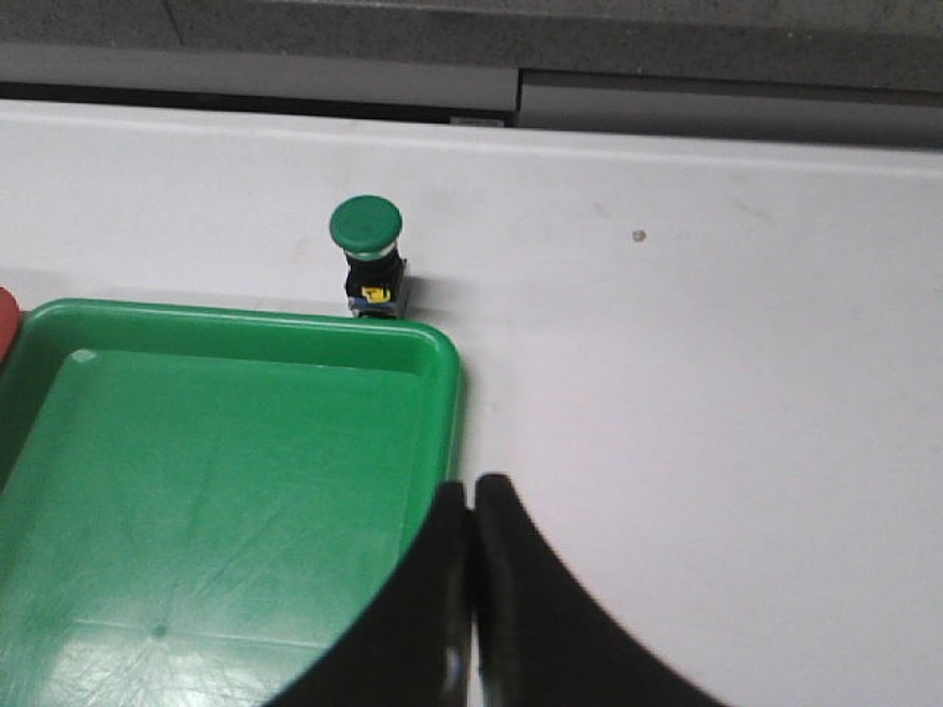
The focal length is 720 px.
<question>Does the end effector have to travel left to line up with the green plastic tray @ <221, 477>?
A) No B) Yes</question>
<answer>B</answer>
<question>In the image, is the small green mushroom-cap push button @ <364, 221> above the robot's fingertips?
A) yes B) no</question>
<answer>A</answer>
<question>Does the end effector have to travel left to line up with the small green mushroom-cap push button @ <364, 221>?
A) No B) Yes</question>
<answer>B</answer>
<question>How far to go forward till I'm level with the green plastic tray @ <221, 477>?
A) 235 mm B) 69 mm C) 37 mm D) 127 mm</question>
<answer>A</answer>
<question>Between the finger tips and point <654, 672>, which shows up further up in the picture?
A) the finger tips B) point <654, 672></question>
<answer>A</answer>
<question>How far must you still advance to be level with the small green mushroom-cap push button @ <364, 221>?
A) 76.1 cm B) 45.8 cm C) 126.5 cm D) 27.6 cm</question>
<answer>D</answer>
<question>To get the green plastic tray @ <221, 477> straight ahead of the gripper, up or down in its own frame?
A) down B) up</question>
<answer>A</answer>
